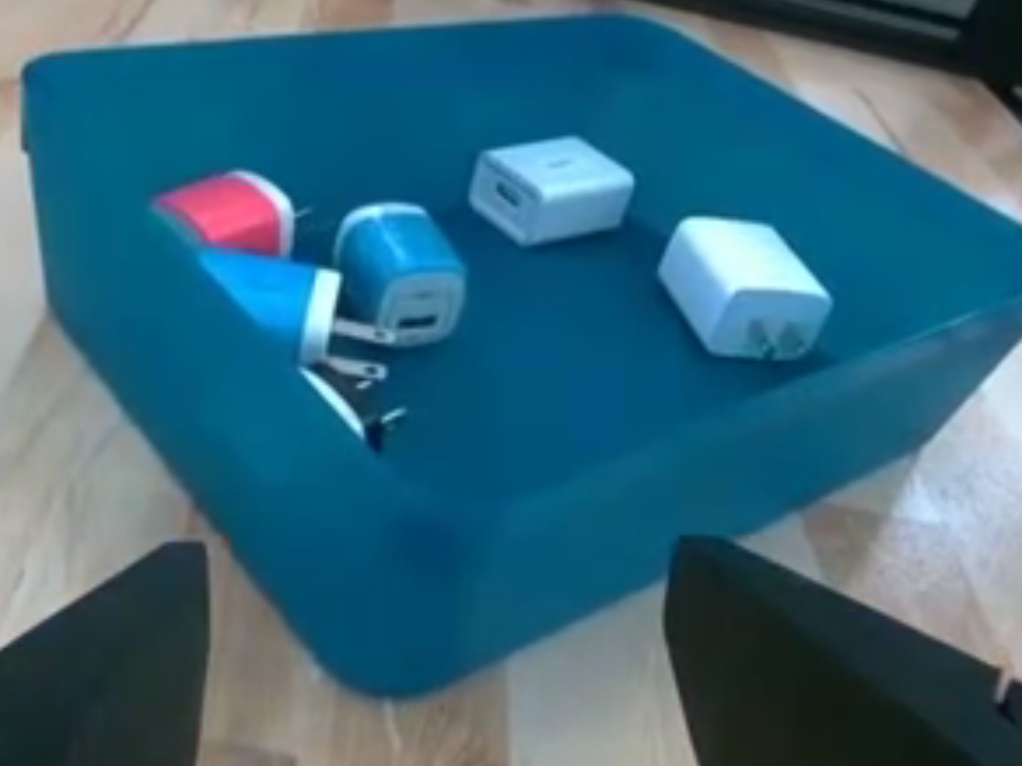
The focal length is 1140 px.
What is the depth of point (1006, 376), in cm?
40.9
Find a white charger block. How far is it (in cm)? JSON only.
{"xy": [743, 288], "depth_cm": 35.9}
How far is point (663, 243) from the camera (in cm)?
43.2
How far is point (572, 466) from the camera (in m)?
0.32
